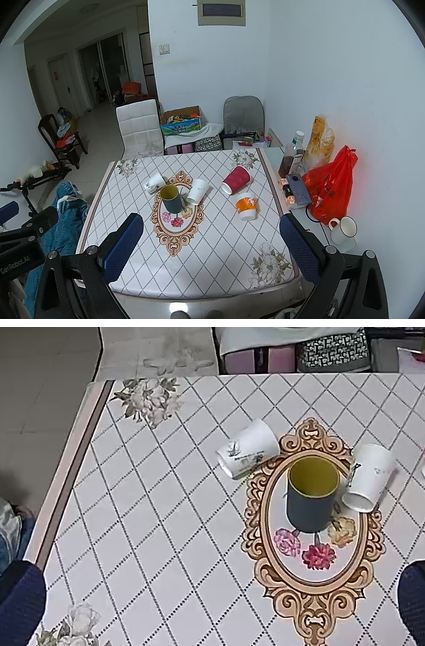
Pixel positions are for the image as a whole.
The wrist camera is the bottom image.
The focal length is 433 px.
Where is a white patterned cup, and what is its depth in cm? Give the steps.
Location: (249, 447)
Edge pixels: (221, 467), (274, 433)
Apparent span = √((274 − 221)² + (467 − 433)²) = 63 px
Actual span ≈ 10.2 cm
Distance from the camera = focal length × actual span / apparent span = 433 × 10.2 / 63 = 70.1 cm
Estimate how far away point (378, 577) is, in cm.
56.7
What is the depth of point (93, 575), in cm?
60.7
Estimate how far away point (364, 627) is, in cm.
52.7
